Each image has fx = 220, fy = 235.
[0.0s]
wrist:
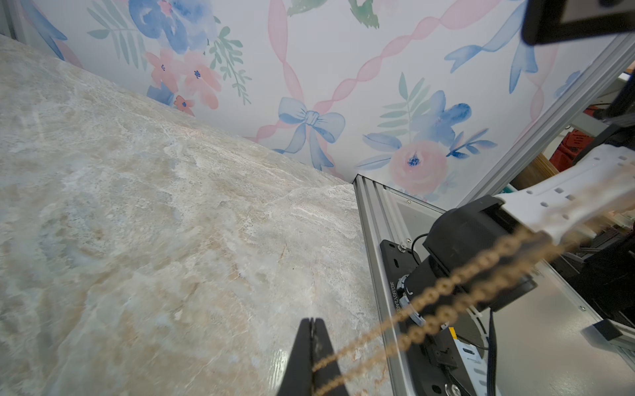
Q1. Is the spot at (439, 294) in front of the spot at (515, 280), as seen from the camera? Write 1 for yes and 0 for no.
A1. 0

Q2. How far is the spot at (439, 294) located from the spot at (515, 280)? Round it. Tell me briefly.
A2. approx 8 centimeters

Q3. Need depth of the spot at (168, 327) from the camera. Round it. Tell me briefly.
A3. That's 17 centimeters.

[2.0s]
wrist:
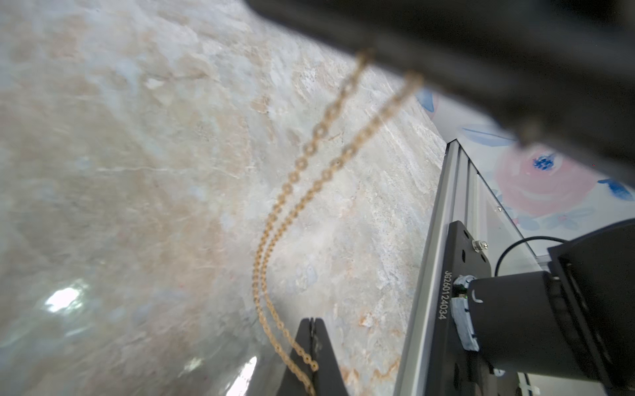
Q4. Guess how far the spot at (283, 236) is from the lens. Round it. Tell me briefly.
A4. Maybe 12 centimeters.

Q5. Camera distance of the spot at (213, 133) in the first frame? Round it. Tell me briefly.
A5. That's 41 centimeters.

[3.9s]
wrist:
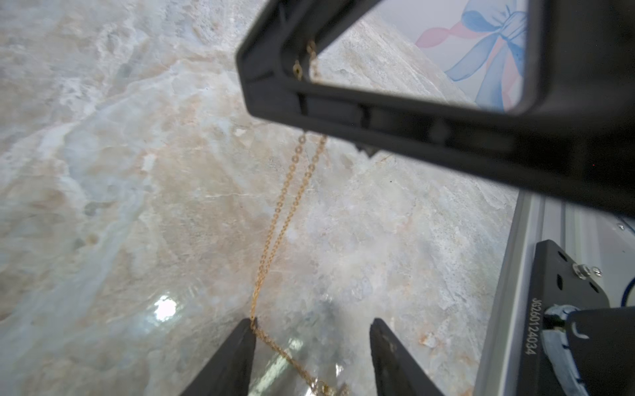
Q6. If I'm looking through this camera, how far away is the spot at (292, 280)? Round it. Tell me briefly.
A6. 12 centimeters.

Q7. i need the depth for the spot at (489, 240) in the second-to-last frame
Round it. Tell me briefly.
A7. Approximately 30 centimeters.

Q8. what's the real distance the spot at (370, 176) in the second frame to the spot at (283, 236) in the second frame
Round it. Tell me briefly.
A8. Roughly 10 centimeters in a straight line.

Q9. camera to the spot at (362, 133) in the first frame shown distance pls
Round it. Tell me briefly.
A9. I'd say 48 centimeters.

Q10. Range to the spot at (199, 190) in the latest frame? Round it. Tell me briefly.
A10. Estimated at 12 centimeters.

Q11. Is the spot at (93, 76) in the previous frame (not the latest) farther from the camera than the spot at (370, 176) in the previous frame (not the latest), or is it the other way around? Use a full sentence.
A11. The farther one is the spot at (370, 176) in the previous frame (not the latest).

